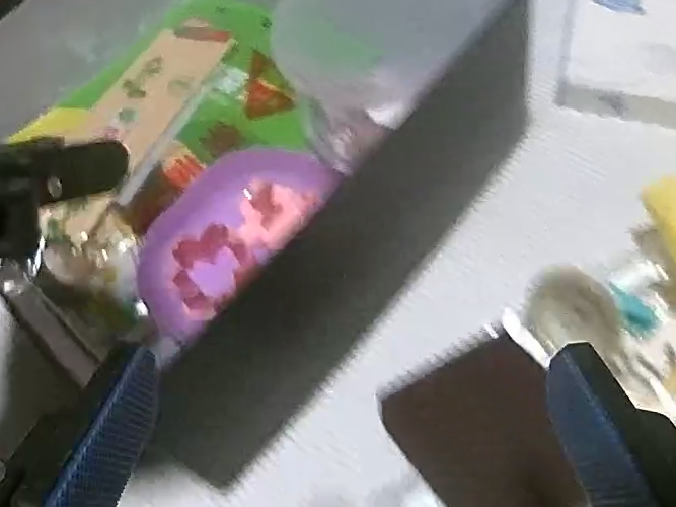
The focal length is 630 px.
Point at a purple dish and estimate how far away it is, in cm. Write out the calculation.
Pixel: (211, 241)
Endpoints: (146, 306), (298, 152)
Size in the image = sqrt((298 - 146)**2 + (306 - 152)**2) = 216 px
Physical size ~ 12.5 cm
Distance from the camera = focal length * physical size / size in the image = 630 * 12.5 / 216 = 36.5 cm
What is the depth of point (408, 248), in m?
0.311
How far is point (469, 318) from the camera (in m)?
0.314
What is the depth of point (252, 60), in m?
0.451
